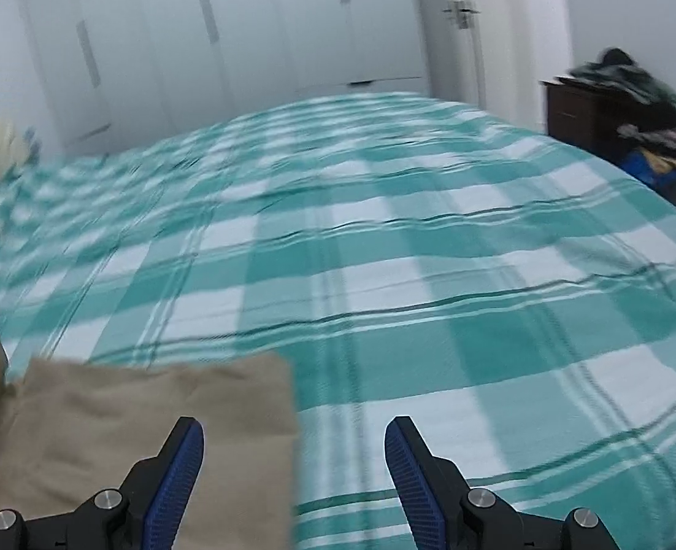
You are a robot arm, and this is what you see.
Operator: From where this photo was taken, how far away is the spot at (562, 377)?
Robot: Roughly 0.216 m.
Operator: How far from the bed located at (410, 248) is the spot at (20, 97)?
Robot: Roughly 2.384 m.
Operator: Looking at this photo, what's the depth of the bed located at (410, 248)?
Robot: Roughly 0.393 m.
